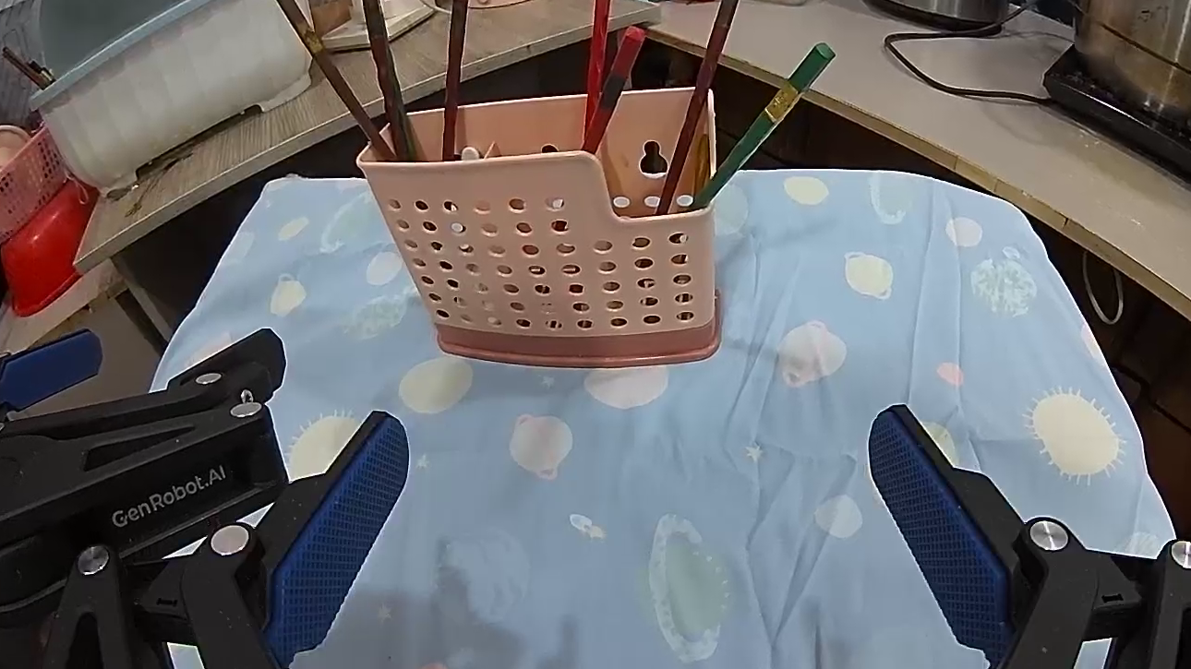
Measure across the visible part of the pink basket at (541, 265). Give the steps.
Actual span ≈ 15.9 cm
Edges: (528, 100), (549, 366)
Apparent span = √((549 - 528)² + (366 - 100)²) = 267 px
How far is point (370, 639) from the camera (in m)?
0.21
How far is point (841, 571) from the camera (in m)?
0.23
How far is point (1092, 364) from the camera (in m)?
0.28
